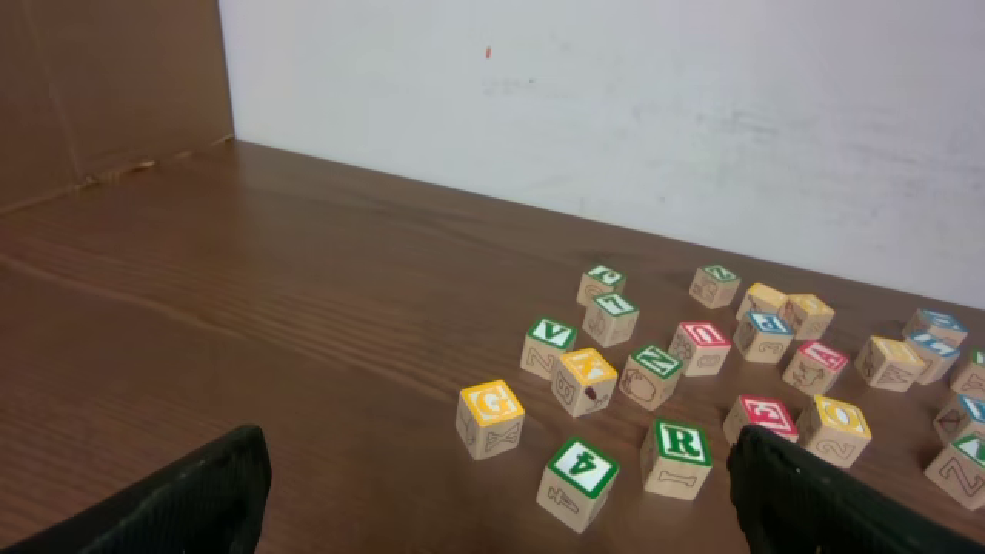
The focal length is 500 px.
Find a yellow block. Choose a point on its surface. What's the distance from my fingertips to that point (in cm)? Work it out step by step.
Where the fingertips would meet: pixel (491, 454), depth ≈ 9.5 cm
Yellow block: pixel (490, 419), depth ≈ 28.1 cm
Ahead = object depth - fingertip depth = 28.1 - 9.5 = 18.6 cm
Right of the fingertips ≈ -0.2 cm
Down from the fingertips ≈ 4.6 cm
Total distance = sqrt(ahead^2 + right^2 + down^2) = sqrt(18.6^2 + (-0.2)^2 + 4.6^2) = 19.2 cm
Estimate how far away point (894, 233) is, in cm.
54.1
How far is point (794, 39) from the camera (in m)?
0.48
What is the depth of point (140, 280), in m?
0.40
